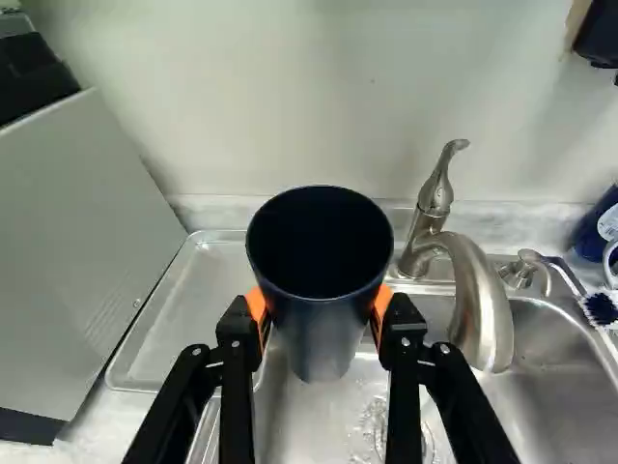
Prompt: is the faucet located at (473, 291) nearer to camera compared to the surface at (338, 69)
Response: Yes

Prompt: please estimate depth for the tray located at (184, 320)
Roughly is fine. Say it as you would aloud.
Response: Forty-one centimetres

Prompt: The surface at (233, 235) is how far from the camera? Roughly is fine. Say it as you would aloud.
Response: Fifty-three centimetres

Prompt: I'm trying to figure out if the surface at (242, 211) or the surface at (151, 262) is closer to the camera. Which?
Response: The surface at (151, 262)

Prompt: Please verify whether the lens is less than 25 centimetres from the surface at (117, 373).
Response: No

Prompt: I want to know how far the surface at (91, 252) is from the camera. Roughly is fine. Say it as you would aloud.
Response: Thirty-one centimetres

